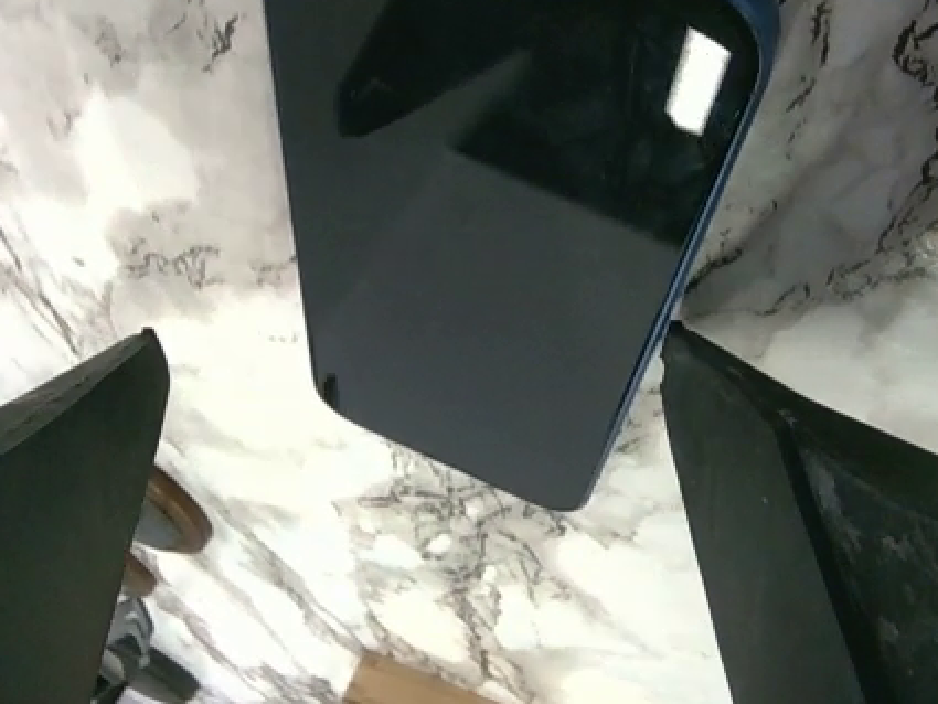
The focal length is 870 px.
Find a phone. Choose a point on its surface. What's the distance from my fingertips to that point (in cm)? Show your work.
Where the fingertips would meet: at (411, 351), depth ≈ 14.9 cm
Phone: at (521, 76), depth ≈ 11.7 cm
Ahead = object depth - fingertip depth = 11.7 - 14.9 = -3.2 cm
Right of the fingertips ≈ 1.6 cm
Down from the fingertips ≈ -4.1 cm
Straight-line distance = sqrt(ahead^2 + right^2 + down^2) = sqrt((-3.2)^2 + 1.6^2 + (-4.1)^2) = 5.4 cm
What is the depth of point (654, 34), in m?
0.10
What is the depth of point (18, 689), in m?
0.10
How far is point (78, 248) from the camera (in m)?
0.23
